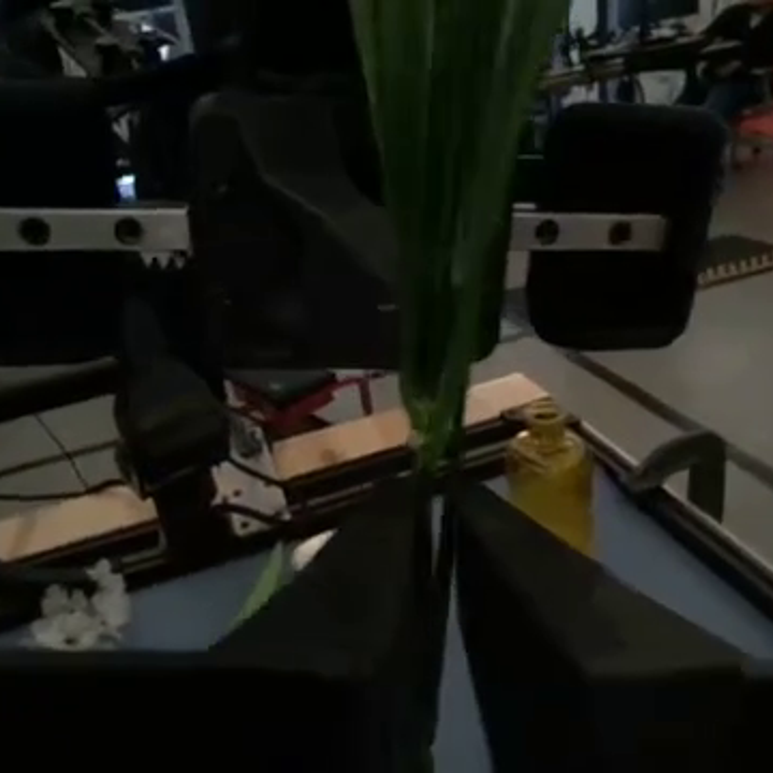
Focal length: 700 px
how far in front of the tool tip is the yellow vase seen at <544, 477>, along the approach Around 35.2 cm.
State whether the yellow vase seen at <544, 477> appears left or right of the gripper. Right.
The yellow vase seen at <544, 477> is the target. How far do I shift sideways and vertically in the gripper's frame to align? 11.4 cm to the right, 17.9 cm down.
